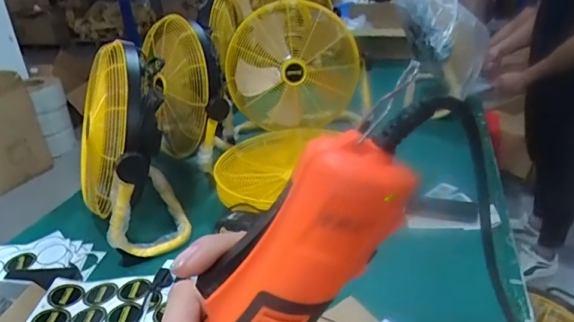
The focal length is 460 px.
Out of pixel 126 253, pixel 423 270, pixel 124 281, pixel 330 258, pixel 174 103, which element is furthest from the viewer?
pixel 174 103

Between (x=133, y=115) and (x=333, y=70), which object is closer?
(x=133, y=115)

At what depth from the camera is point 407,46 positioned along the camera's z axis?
1.696 metres

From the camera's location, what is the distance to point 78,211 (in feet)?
4.652

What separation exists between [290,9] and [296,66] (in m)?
0.194

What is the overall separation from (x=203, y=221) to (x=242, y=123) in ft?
1.558

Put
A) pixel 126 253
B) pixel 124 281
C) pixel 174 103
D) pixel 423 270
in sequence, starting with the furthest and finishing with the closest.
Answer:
pixel 174 103 > pixel 126 253 > pixel 124 281 > pixel 423 270

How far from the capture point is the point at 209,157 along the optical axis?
1.341 m

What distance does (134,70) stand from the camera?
1.030m

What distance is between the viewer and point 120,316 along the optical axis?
858 millimetres

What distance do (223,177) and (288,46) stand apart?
1.778 ft

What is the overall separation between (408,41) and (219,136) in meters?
0.758

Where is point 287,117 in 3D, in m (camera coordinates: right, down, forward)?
(0.003, -0.151, 1.607)

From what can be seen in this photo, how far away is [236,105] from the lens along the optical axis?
157.1 cm

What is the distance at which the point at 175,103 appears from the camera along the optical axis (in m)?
1.379

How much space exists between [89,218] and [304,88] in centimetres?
75.8

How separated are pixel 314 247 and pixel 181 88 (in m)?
1.227

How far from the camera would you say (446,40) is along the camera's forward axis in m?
1.381

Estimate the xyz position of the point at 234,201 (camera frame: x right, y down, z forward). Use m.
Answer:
(-0.132, 0.102, 1.160)

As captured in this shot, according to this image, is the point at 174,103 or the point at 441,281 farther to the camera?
the point at 174,103

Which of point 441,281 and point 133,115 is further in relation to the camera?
point 133,115

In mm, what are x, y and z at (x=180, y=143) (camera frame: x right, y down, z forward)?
(-331, -55, 1435)

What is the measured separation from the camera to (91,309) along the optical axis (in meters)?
0.877
